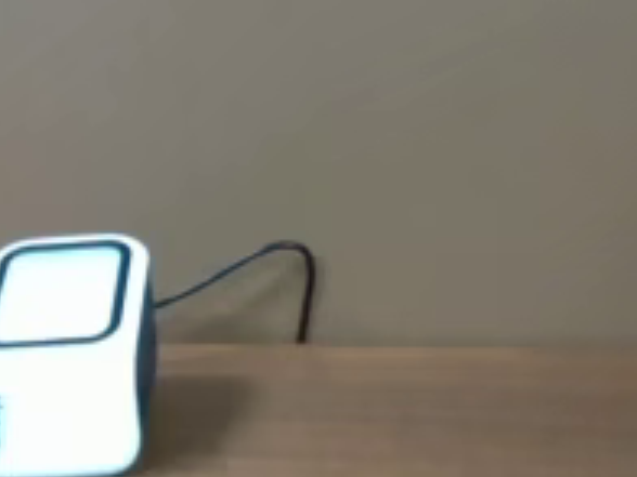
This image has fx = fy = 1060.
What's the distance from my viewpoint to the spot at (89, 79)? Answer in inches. Somewhere near 24.3 in.
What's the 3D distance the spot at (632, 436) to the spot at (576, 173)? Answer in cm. Looks like 15.2 cm.
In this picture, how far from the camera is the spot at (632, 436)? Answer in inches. The depth is 20.0 in.
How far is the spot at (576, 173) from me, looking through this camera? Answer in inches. Around 23.0 in.
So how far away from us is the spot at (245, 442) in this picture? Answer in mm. 529 mm or so.
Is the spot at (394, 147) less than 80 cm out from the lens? yep
